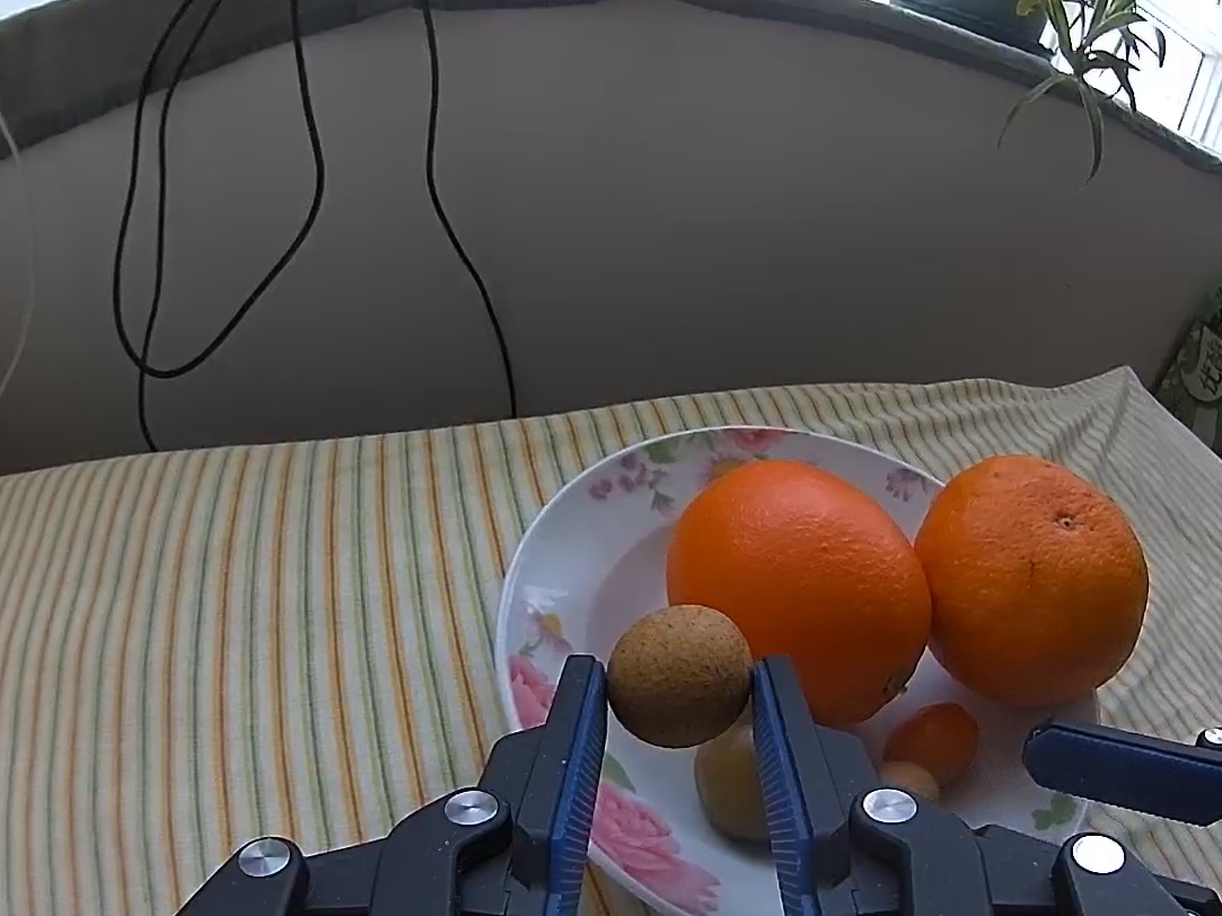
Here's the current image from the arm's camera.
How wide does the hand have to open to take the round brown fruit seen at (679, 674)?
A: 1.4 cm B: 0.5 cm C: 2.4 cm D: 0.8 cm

C

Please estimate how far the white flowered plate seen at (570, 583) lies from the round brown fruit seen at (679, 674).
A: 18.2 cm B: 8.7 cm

B

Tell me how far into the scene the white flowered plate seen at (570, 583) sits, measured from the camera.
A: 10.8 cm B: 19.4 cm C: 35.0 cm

B

